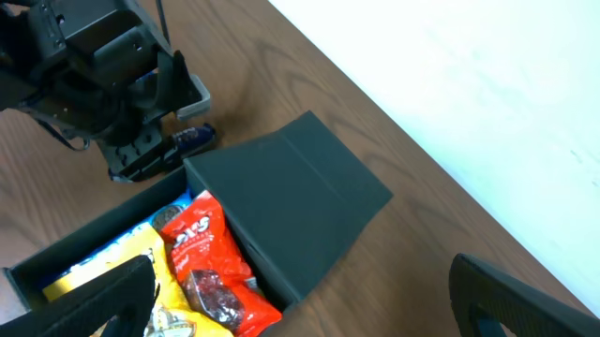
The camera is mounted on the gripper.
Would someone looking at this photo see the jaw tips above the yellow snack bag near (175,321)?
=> Yes.
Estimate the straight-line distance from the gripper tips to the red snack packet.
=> 24.7 cm.
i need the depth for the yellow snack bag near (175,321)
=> 27.9 cm.
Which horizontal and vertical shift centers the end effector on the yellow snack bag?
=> 11.3 cm to the left, 17.5 cm down.
